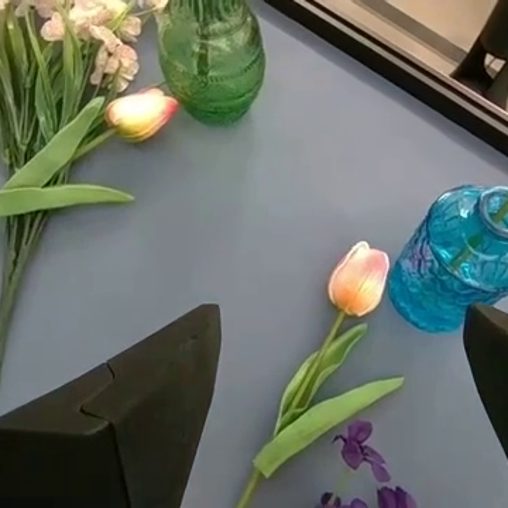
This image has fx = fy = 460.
1. Which half, top or bottom, does the blue vase at pixel x=433, y=288 occupy after the frame is given a three-quarter turn anticlockwise?
1) bottom 2) top
1) bottom
2. One person says the green vase at pixel x=210, y=43 is left of the pink tulip at pixel x=361, y=270 in the camera view; another says right. Which word did the correct person use: left or right?
1) left 2) right
1) left
3. Is the blue vase at pixel x=433, y=288 in the direction the gripper goes when it moves left in the camera image?
1) no 2) yes
1) no
4. On the horizontal interval spanning the centers of the pink tulip at pixel x=361, y=270 and the green vase at pixel x=210, y=43, which end, left or right, is the pink tulip at pixel x=361, y=270 at?
1) left 2) right
2) right
